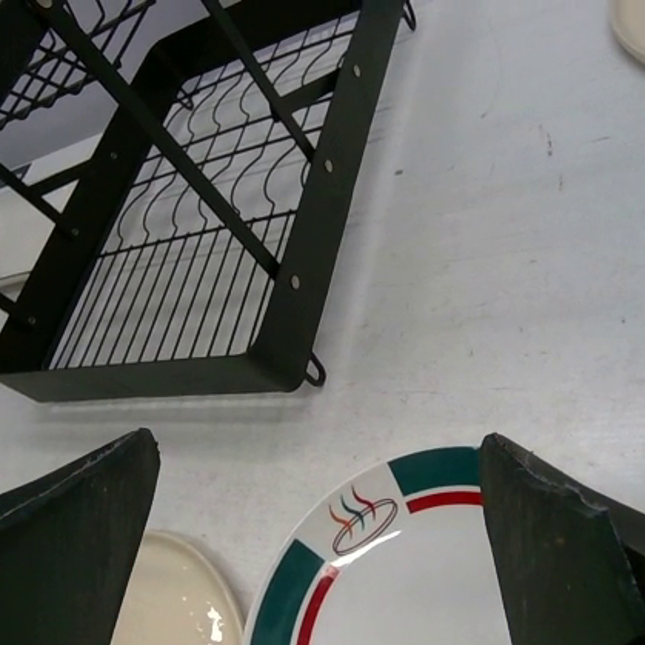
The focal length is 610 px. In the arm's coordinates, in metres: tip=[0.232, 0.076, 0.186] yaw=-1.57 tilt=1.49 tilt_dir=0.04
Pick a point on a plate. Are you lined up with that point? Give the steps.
Plate: pixel (377, 634)
Going straight down, the gripper lands at: (505, 602)
Error right in the image ≈ -0.064 m
Error up in the image ≈ -0.009 m
Image right, in the arm's axes = (cos(yaw), sin(yaw)) = (cos(-1.57), sin(-1.57)) = (0.001, -1.000)
Image up, in the arm's axes = (-sin(yaw), cos(yaw)) = (1.000, 0.001)
Move = error right × image right + error up × image up = -0.064 × (0.001, -1.000) + (-0.009) × (1.000, 0.001) = (-0.009, 0.064) m
Target = tip + move = (0.232, 0.076) + (-0.009, 0.064) = (0.223, 0.140) m
Distance to move = √((-0.009)² + 0.064²) = 0.065 m
Lined up (within 0.02 m)? 0.065 ≥ 0.02, so no
